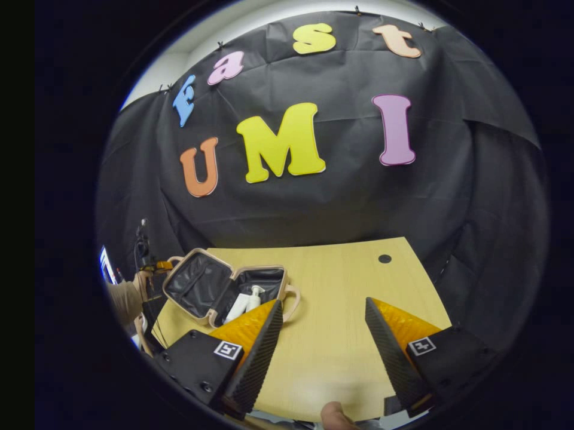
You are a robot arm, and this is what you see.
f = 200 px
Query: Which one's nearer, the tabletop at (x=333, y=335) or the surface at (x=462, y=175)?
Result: That's the tabletop at (x=333, y=335).
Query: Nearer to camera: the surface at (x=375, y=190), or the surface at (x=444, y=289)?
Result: I'd say the surface at (x=375, y=190).
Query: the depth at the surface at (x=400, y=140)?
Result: Looks like 600 millimetres.
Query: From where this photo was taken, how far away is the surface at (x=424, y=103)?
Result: I'd estimate 513 millimetres.
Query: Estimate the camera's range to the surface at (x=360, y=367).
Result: I'd say 290 millimetres.
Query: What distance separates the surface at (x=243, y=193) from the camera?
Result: Depth: 835 millimetres.
